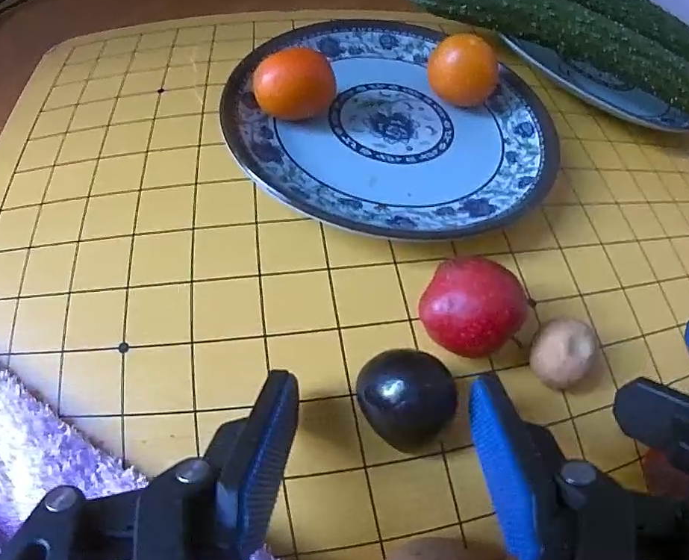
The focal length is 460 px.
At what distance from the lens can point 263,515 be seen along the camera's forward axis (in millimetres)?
81

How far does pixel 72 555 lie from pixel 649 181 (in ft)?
0.894

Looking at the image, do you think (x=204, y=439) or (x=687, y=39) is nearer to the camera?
(x=204, y=439)

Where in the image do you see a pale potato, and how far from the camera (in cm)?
(563, 354), 12.5 cm

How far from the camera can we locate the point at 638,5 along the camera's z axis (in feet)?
0.752

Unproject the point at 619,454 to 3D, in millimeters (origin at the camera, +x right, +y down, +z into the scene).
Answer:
(92, 61, 128)

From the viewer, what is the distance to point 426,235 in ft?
0.488

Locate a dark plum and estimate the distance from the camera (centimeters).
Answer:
[407, 399], 11.1 centimeters

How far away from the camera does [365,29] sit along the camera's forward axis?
0.219 m

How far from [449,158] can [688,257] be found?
13.0cm

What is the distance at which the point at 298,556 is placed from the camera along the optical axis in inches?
4.28

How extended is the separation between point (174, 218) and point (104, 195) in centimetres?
3.5

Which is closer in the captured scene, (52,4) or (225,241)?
(225,241)

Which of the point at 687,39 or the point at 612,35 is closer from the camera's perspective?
the point at 612,35

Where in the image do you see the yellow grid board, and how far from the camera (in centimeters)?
[160,219], 16.2 centimeters

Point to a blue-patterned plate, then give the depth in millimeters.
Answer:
(392, 197), 170 millimeters

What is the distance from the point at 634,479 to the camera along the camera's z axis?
123 mm

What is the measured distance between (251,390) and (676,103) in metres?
0.267

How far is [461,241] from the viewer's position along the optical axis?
16.8 centimetres

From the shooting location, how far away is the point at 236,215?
0.165 m

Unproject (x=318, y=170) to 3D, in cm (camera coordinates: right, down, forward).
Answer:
(-1.0, -4.2, 17.3)

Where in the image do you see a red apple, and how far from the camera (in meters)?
(472, 307), 0.123 meters
